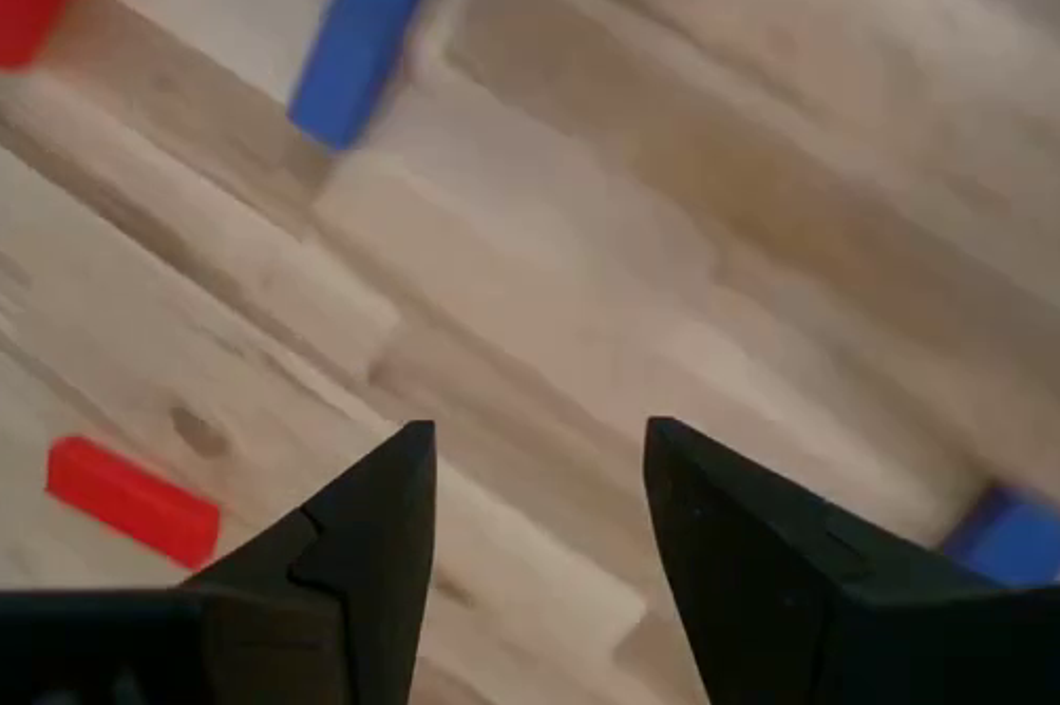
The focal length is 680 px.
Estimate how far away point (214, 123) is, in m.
0.27
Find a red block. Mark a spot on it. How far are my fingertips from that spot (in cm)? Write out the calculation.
Where the fingertips would meet: at (549, 445), depth ≈ 10.9 cm
Red block: at (102, 484), depth ≈ 32.3 cm
Ahead = object depth - fingertip depth = 32.3 - 10.9 = 21.4 cm
Right of the fingertips ≈ -19.2 cm
Down from the fingertips ≈ 5.6 cm
Straight-line distance = √(ahead² + right² + down²) = √(21.4² + (-19.2)² + 5.6²) = 29.3 cm
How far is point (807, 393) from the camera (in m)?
0.23
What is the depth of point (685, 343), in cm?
23.5
